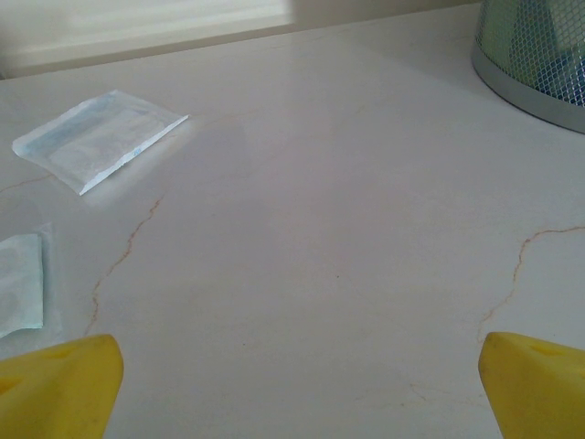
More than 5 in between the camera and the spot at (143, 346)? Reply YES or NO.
YES
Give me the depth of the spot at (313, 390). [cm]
14.4 cm
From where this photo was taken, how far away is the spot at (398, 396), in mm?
139 mm
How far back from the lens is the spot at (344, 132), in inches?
10.0 in
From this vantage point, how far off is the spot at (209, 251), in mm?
196 mm
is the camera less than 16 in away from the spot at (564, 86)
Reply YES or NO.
YES
